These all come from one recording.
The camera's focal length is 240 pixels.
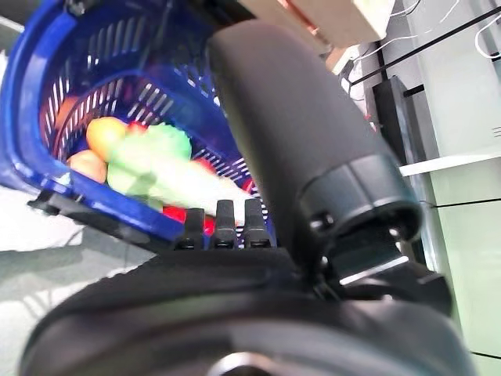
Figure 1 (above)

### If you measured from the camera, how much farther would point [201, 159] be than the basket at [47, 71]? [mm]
322 mm

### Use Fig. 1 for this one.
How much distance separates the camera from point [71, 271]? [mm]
437 mm

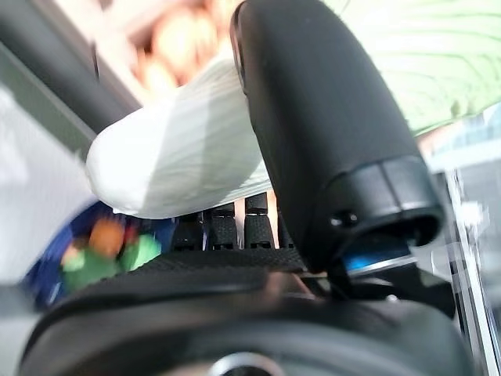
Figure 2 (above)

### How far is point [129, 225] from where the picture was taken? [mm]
611 mm

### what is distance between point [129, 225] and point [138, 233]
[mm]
31 mm

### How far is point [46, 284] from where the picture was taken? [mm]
323 mm

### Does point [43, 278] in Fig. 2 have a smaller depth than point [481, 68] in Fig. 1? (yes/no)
Yes

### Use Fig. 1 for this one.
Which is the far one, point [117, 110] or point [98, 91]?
Point [117, 110]

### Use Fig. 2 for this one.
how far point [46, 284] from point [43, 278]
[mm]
8 mm

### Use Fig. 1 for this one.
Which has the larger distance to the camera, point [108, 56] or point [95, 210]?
Point [108, 56]

